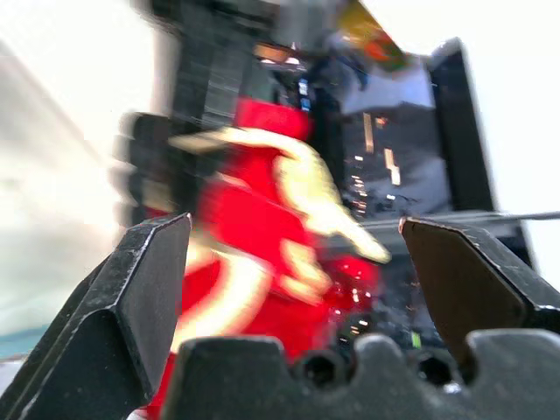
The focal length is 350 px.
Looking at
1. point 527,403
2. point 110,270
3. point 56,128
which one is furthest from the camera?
point 56,128

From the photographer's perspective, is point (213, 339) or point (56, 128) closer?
point (213, 339)

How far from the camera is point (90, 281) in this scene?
0.066m

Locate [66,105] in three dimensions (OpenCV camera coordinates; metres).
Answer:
(-0.191, -0.095, 0.310)

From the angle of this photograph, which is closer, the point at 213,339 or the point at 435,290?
the point at 213,339

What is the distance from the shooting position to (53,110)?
29.9 centimetres

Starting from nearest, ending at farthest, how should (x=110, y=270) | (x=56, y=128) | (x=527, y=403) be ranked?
(x=527, y=403) → (x=110, y=270) → (x=56, y=128)

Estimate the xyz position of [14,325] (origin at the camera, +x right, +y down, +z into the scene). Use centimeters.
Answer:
(-18.9, 8.4, 24.6)

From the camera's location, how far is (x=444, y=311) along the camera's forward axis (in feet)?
0.272

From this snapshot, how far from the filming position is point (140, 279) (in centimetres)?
6.6

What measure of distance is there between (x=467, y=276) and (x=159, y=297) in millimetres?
67

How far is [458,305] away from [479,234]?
17mm

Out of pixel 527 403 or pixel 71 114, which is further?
pixel 71 114

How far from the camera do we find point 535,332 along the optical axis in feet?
0.168

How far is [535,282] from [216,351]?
0.059 meters

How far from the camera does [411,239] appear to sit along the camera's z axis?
101 millimetres

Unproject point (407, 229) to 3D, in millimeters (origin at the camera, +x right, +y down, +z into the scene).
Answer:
(40, 6, 105)

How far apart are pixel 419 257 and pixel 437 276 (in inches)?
0.42

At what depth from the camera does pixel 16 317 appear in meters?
0.248

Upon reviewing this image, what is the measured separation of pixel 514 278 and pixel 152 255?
0.071 meters

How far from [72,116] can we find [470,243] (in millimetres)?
345

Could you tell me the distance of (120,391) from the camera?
0.063m

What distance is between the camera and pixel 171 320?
0.082m
